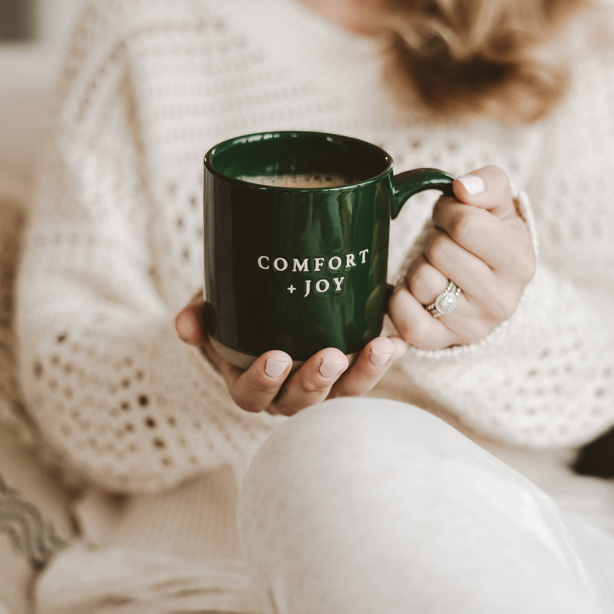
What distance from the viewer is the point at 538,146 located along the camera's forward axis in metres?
0.72

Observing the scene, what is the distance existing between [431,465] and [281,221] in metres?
0.14

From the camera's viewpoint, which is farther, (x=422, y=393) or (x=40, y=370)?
(x=40, y=370)

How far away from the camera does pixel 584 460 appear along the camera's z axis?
0.68 m

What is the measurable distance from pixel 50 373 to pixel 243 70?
0.38 meters

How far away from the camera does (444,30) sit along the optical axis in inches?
28.7

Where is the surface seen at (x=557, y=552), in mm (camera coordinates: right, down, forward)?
(119, 116, 316)

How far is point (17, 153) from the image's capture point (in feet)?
2.88

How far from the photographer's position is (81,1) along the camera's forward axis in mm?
2145

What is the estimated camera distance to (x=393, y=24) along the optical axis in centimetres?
74

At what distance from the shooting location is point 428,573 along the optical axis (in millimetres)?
274

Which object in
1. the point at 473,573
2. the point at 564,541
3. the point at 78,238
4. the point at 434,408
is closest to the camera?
the point at 473,573

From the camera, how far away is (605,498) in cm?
59

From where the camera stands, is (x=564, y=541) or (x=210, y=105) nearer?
(x=564, y=541)

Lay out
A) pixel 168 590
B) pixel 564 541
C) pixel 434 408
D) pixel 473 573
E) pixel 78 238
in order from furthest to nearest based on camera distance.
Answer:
pixel 78 238 → pixel 168 590 → pixel 434 408 → pixel 564 541 → pixel 473 573

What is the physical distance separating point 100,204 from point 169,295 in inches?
4.7

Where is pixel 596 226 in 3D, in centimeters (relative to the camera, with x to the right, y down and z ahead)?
(30, -8, 69)

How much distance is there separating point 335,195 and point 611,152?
19.8 inches

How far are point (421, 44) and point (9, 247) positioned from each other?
52 cm

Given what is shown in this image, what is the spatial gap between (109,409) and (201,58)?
39cm

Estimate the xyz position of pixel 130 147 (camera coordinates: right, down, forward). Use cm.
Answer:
(-19, -17, 72)

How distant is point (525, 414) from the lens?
0.59m

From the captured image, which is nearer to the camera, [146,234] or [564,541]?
[564,541]
